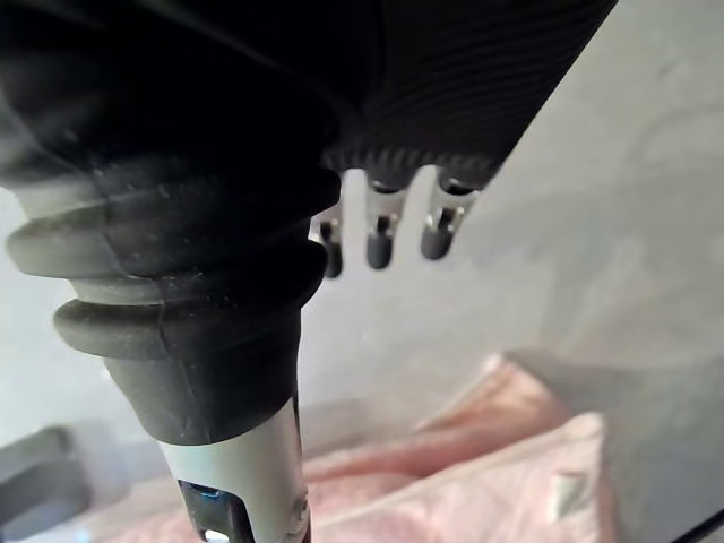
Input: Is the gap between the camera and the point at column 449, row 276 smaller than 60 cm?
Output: Yes
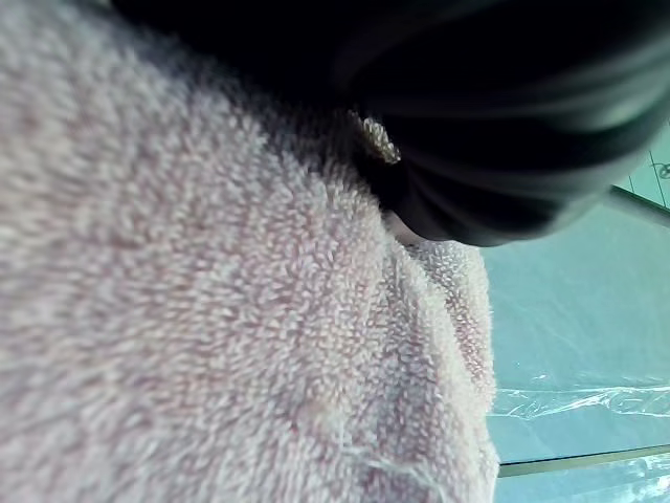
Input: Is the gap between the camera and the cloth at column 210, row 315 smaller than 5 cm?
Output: No
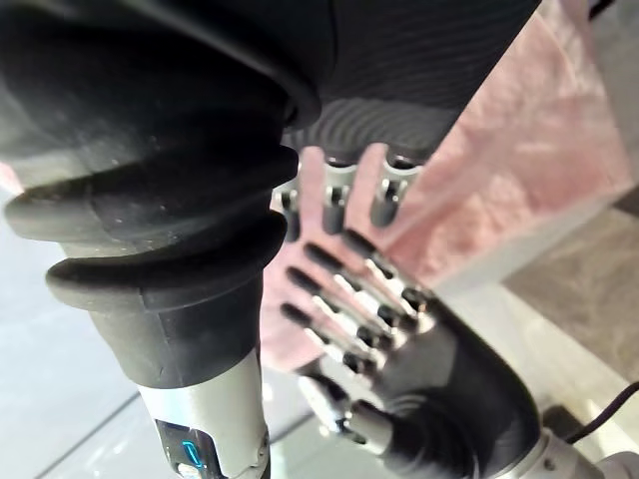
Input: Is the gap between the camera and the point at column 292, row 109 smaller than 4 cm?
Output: No
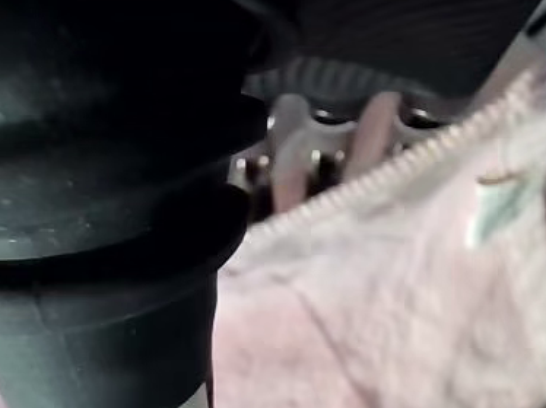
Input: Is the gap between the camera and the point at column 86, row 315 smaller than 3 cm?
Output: No
